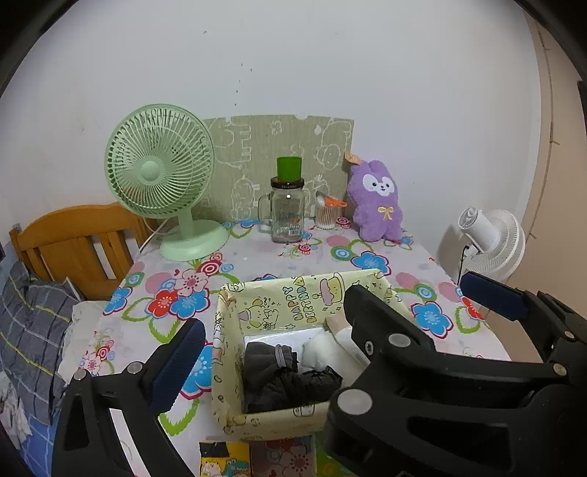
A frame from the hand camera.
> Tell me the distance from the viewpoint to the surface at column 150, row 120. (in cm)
25.6 centimeters.
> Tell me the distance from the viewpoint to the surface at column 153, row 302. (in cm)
33.9 centimeters.
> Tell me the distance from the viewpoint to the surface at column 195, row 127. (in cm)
29.4 centimeters.
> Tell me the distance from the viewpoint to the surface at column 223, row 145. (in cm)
49.8 centimeters.
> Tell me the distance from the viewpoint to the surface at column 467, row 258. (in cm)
62.3 centimeters.
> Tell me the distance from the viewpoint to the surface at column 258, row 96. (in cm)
44.2 centimeters.
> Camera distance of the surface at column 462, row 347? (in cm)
26.4 centimeters.
